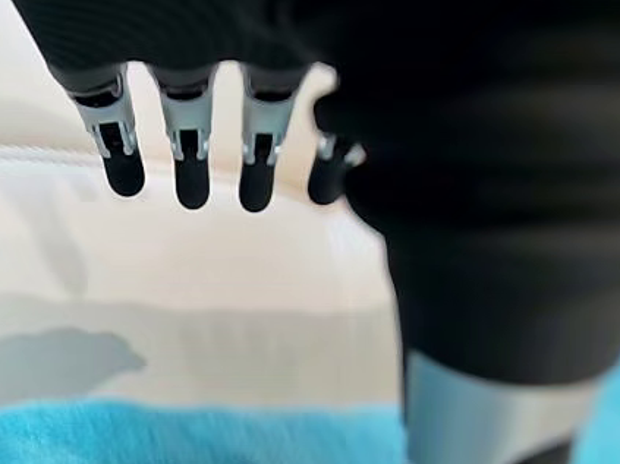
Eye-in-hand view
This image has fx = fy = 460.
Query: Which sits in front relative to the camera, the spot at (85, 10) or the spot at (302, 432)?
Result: the spot at (85, 10)
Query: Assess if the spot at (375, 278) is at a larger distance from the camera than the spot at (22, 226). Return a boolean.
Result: true
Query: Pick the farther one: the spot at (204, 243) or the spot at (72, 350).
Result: the spot at (204, 243)
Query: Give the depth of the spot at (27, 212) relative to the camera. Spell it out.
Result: twenty-two centimetres
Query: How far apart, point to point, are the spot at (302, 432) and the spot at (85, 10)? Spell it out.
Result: ten centimetres
